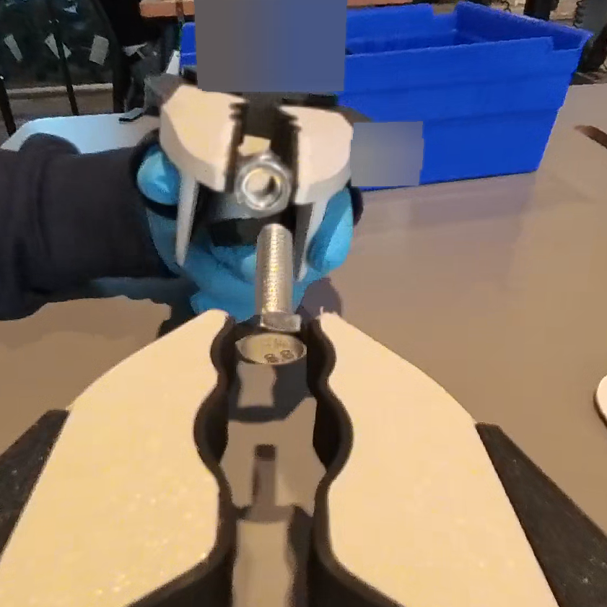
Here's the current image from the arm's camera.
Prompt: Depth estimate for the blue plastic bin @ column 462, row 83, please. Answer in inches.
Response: 17.5 inches.

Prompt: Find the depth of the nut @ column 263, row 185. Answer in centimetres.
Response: 17.4 centimetres.

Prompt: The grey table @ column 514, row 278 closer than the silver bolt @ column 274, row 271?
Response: No.

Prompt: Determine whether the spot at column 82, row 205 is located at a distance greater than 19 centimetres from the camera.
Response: Yes.

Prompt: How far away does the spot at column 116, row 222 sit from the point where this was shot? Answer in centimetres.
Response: 33.0 centimetres.

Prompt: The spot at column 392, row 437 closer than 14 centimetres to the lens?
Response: Yes.

